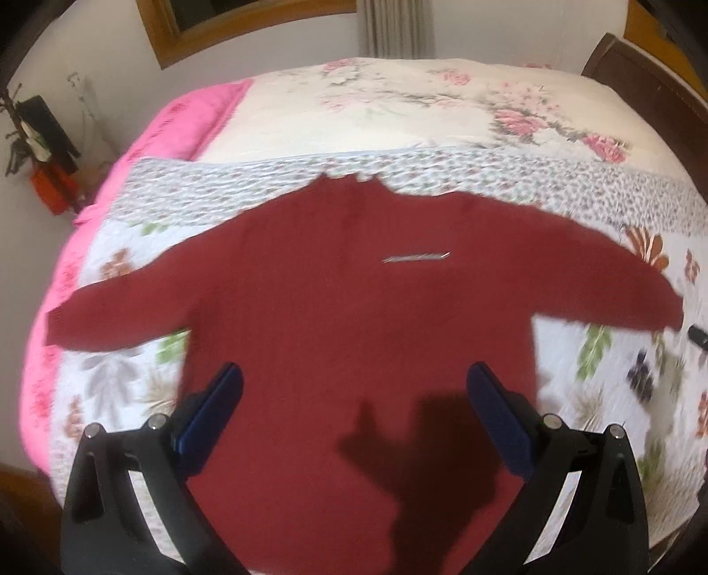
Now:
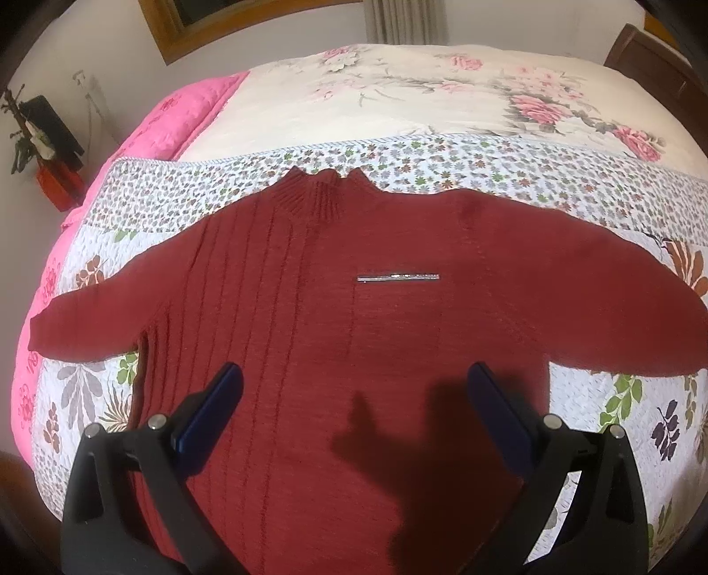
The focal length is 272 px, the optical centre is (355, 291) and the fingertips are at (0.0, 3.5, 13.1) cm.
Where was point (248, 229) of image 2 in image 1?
[285, 224]
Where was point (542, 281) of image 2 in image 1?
[521, 258]
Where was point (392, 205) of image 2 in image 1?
[404, 204]
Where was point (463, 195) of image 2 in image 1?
[461, 196]
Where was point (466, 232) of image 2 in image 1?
[464, 224]
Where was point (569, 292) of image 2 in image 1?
[542, 266]
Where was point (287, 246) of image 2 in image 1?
[323, 236]
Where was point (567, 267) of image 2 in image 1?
[539, 248]
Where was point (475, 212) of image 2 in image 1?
[471, 210]
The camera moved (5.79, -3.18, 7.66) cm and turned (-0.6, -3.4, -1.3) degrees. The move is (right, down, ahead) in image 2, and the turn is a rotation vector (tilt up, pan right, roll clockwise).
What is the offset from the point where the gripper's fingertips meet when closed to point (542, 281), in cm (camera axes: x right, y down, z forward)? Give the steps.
Same point in image 1: (521, 258)
Lens distortion: too large to triangulate
Depth ≈ 22.4 cm
Right of the camera ≈ 18.6 cm
Down from the camera ≈ -1.0 cm
Offset = (right, down, depth) − fingertips = (18.6, -1.0, 22.4) − (0.0, 3.5, 13.1) = (18.6, -4.5, 9.3) cm
If I closed now, would that point be between the fingertips? no
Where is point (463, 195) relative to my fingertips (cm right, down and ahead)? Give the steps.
Same point in image 1: (461, 196)
Lens distortion: too large to triangulate
Depth ≈ 27.7 cm
Right of the camera ≈ 12.2 cm
Down from the camera ≈ -10.9 cm
Offset = (right, down, depth) − fingertips = (12.2, -10.9, 27.7) − (0.0, 3.5, 13.1) = (12.2, -14.4, 14.6) cm
If I closed now, would that point be between the fingertips? no
